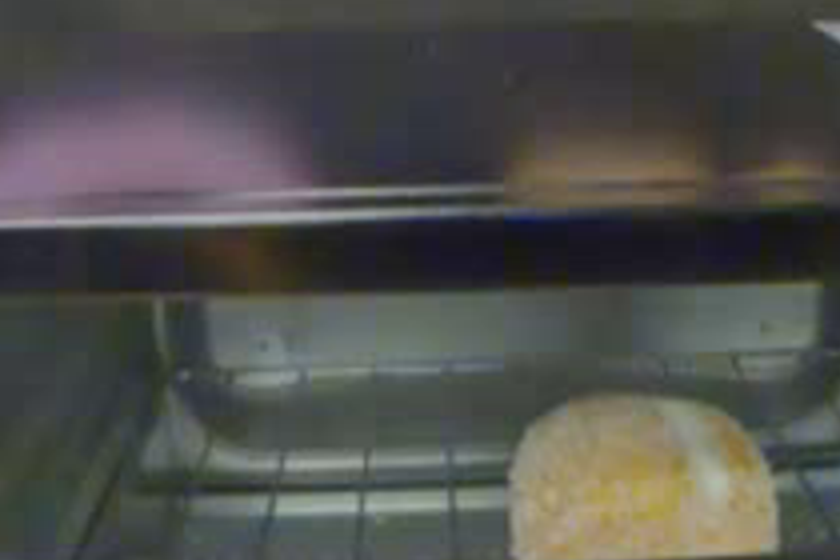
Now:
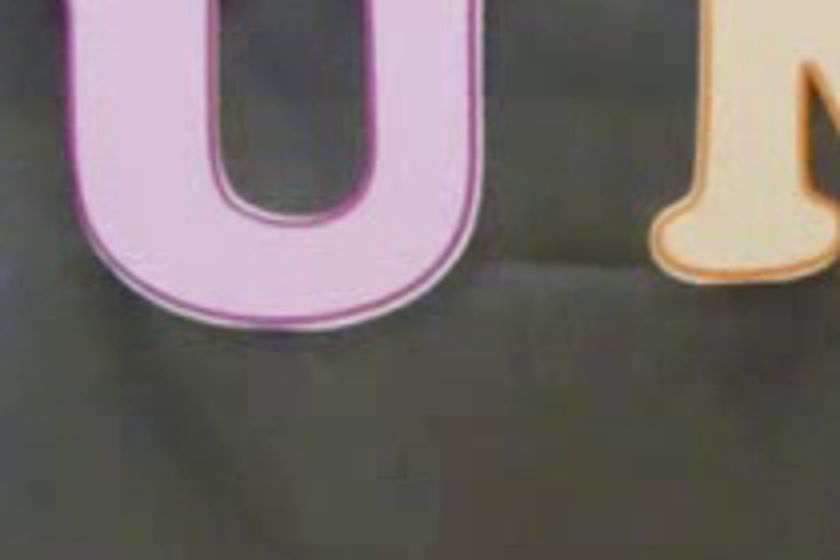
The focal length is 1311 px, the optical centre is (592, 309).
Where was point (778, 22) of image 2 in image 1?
out of view
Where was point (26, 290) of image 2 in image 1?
out of view
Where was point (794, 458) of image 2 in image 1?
out of view
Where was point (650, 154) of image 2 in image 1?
out of view
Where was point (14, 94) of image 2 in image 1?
out of view
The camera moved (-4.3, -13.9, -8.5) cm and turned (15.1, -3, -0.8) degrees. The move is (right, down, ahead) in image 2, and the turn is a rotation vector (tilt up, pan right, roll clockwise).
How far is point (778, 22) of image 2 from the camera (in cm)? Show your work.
Same point in image 1: out of view, so can't triangulate
Depth ~ 74.7 cm
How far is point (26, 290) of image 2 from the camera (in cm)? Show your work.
Same point in image 1: out of view, so can't triangulate
Depth ~ 75.3 cm
